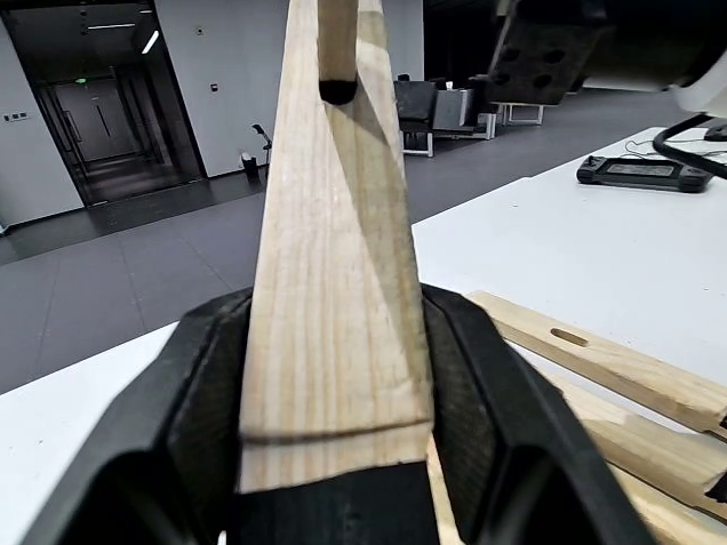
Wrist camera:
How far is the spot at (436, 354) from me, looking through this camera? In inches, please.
approximately 3.0in

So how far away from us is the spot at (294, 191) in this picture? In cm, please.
approximately 9.6cm

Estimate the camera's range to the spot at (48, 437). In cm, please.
approximately 31.2cm

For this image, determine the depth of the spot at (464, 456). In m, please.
approximately 0.064m

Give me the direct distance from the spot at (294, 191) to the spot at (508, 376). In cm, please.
approximately 7.0cm

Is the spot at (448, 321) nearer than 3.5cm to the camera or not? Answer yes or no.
no

